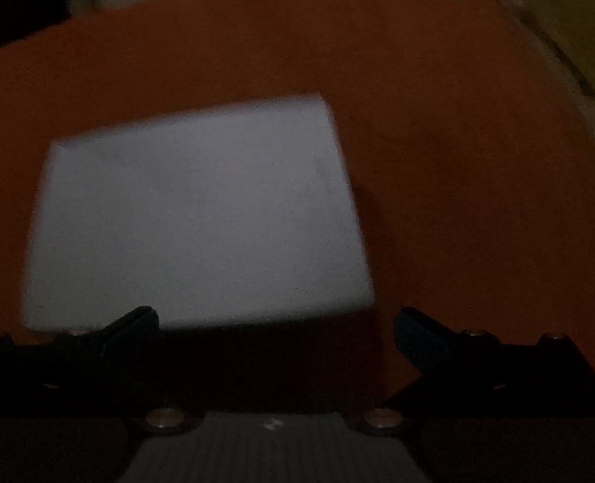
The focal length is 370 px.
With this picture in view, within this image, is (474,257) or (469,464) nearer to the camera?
(469,464)

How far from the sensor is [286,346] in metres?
0.348

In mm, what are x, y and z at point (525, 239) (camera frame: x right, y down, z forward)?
(273, 0, 387)

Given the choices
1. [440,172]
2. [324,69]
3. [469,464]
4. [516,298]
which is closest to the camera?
[469,464]

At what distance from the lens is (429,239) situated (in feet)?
1.292

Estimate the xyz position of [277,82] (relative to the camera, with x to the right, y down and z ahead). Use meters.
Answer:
(-0.028, -0.233, 0.516)

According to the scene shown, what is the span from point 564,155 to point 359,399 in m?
0.454

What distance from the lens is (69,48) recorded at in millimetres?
607

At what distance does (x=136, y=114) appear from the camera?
1.644ft

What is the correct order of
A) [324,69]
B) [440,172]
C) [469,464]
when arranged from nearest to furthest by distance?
[469,464], [440,172], [324,69]

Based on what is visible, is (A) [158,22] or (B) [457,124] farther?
(A) [158,22]

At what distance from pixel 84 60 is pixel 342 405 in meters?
0.728

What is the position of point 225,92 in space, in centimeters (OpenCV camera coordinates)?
(-10.4, -21.7, 51.0)

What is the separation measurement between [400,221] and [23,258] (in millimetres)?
470

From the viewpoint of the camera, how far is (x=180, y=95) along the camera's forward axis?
20.22 inches

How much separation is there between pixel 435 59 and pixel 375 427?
2.030ft

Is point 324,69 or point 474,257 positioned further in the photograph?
point 324,69

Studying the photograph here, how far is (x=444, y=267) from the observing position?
0.378m

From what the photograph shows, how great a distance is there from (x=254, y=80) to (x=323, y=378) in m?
0.421

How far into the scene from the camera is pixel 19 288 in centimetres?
37.0

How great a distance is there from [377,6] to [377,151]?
0.378 metres

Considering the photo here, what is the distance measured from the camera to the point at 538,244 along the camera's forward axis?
0.384 m

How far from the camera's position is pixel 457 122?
472 millimetres
